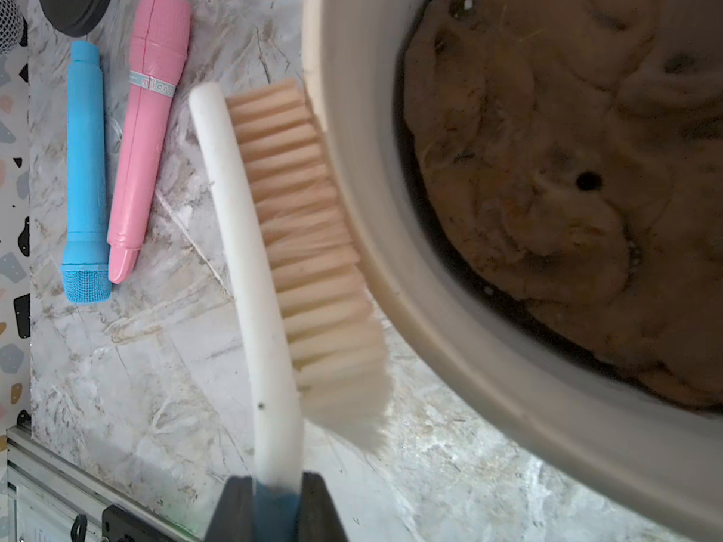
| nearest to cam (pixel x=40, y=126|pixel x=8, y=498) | Pixel x=40, y=126. |
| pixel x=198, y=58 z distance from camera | 0.315 m. |
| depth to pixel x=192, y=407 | 0.340 m. |
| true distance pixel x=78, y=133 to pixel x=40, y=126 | 0.134 m. |
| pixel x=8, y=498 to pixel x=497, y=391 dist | 0.682 m. |
